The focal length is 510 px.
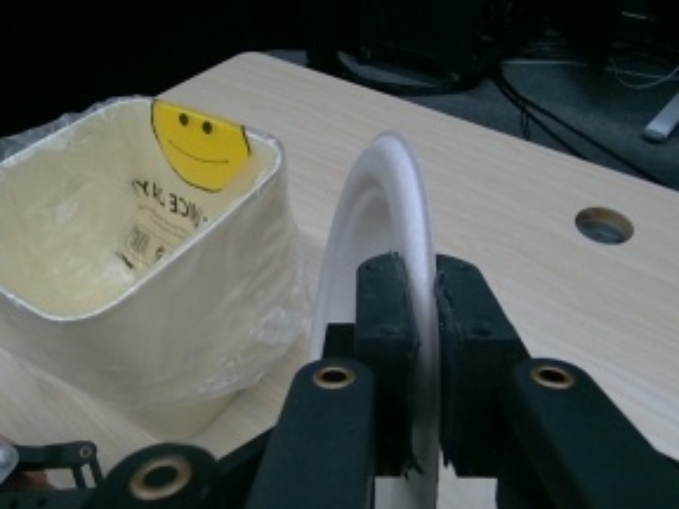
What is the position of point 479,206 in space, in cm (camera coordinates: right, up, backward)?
(13.1, 4.5, -47.1)

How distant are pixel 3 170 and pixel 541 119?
1693mm

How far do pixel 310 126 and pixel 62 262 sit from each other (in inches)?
12.45

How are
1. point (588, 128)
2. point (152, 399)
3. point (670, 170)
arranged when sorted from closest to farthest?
point (152, 399) < point (670, 170) < point (588, 128)

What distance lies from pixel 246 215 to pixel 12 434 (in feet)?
0.760

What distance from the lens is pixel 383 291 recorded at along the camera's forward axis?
0.303ft

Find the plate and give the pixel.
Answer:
(390, 248)

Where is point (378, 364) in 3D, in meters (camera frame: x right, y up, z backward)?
(0.006, -0.017, -0.078)

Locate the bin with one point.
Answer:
(109,272)

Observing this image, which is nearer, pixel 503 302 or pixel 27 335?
pixel 27 335

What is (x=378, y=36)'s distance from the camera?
1893mm

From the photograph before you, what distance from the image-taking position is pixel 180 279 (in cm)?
25.7

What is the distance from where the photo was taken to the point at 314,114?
23.96 inches

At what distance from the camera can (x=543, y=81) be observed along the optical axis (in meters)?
1.874

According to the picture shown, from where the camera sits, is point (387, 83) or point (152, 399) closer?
point (152, 399)

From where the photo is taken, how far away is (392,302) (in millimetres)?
87

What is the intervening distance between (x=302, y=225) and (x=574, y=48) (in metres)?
1.896

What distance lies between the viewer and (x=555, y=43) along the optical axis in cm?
206.9

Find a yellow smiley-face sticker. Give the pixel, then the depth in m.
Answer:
[199, 140], 0.346 m

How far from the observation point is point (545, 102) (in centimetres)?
176.9
